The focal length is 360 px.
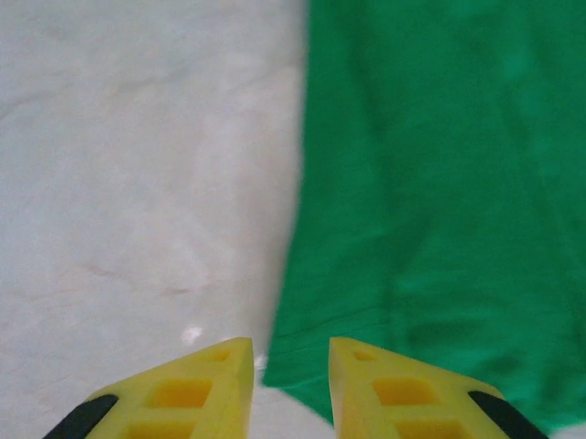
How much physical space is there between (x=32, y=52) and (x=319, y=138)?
0.428 feet

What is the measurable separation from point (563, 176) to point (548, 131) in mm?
17

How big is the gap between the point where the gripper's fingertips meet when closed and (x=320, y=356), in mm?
57

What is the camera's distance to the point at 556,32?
0.124 meters

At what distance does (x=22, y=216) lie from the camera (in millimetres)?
162

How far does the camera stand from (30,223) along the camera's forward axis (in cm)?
16.2

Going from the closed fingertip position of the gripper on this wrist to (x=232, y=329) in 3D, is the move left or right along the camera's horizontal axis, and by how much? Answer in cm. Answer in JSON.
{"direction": "left", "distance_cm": 2.5}

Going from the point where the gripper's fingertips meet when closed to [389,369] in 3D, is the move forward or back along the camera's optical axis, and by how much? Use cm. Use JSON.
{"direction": "back", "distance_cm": 2.1}

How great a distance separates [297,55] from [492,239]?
0.103m

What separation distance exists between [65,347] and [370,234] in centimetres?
14.8

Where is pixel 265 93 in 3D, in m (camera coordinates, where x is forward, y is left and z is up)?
(0.144, 0.009, 0.051)

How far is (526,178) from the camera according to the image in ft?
0.425

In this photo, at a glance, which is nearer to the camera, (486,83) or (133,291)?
(486,83)

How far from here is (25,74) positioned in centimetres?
15.6

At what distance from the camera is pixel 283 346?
15.0cm

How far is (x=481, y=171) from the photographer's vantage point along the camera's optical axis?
0.433ft

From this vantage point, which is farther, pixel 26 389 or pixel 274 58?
pixel 26 389

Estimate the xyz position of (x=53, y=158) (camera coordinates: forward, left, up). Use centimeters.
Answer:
(15.8, 10.4, 2.8)

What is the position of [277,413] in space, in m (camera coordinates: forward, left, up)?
(0.155, 0.004, -0.084)

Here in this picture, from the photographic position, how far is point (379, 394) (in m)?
0.070

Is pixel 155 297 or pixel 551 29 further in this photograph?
pixel 155 297

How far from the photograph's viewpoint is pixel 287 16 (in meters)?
0.141

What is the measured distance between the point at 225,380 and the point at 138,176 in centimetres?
11.2

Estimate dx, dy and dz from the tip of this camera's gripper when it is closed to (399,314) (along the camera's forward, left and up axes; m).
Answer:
(0.046, -0.042, -0.001)

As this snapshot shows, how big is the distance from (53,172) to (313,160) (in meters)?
0.115
